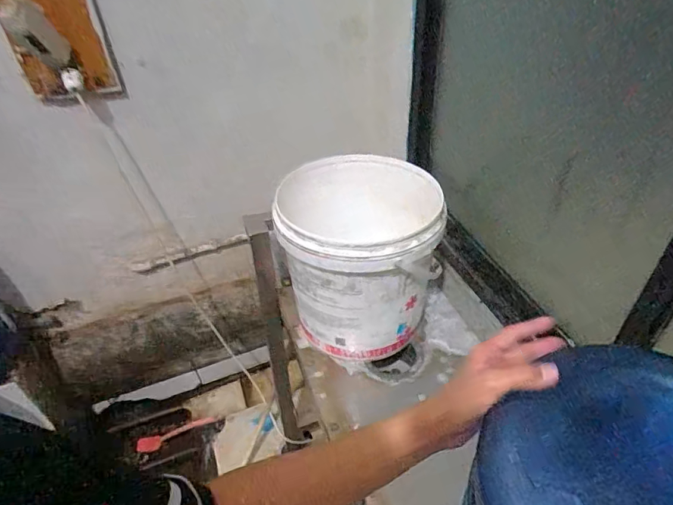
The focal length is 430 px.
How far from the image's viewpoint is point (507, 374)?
369 millimetres

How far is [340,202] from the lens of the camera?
96.5 centimetres

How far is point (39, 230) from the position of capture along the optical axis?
4.013 feet

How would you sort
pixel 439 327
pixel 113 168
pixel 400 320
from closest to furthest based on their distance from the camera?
pixel 400 320 < pixel 439 327 < pixel 113 168

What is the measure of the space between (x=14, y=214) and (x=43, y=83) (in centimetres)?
39.7

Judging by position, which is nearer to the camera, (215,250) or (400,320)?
(400,320)

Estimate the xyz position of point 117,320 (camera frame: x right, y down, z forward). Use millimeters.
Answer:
(-671, 210, 1383)

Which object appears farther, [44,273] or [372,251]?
[44,273]

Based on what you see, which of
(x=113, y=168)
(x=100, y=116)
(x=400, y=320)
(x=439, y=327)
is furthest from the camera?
(x=113, y=168)

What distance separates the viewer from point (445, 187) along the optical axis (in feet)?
3.620

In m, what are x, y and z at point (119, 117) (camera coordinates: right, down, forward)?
(-0.503, -0.314, 1.046)

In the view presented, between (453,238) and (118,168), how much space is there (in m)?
0.880

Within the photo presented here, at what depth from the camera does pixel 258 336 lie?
161.4cm

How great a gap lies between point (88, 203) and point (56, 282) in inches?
10.31

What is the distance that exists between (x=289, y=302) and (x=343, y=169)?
13.16 inches

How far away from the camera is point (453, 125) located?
3.394 ft

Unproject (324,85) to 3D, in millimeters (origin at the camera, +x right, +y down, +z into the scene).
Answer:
(-29, -416, 1089)

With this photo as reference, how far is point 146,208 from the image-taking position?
4.072 ft

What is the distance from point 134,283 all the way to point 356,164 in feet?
2.789

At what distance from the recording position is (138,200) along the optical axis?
1238mm

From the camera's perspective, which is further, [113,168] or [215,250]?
[215,250]

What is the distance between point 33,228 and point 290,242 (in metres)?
0.880

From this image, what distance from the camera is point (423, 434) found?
15.05 inches
